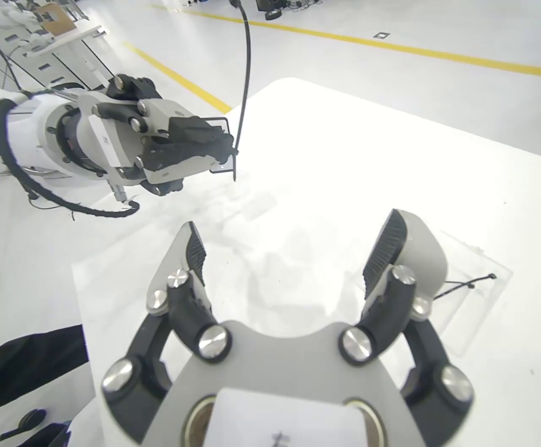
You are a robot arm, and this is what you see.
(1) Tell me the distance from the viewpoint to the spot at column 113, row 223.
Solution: about 13.7in
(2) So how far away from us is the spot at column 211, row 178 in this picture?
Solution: about 14.3in
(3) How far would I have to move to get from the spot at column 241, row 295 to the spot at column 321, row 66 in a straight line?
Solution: about 88.1in
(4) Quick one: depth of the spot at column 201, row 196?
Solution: about 13.6in
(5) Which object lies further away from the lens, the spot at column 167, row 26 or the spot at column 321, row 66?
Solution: the spot at column 167, row 26
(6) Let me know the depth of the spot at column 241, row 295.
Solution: about 9.5in
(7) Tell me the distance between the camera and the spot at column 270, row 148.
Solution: about 14.9in
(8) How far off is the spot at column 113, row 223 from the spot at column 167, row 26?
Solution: about 195.6in
